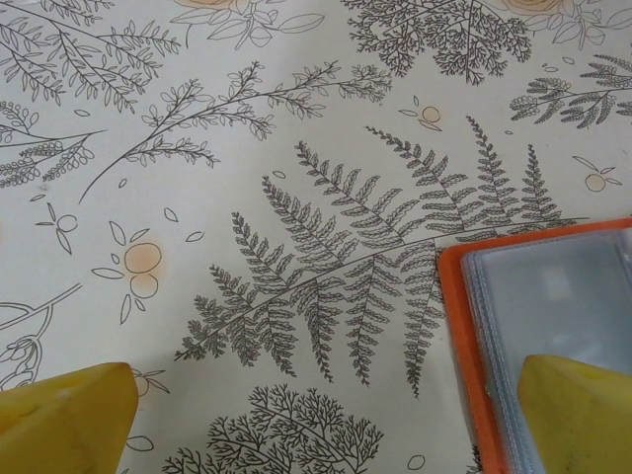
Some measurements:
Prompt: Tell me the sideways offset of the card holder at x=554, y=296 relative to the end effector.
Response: 8.0 cm to the right.

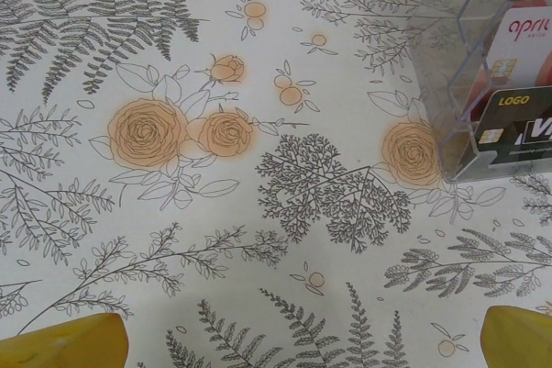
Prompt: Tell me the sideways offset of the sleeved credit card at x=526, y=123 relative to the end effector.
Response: 11.4 cm to the right.

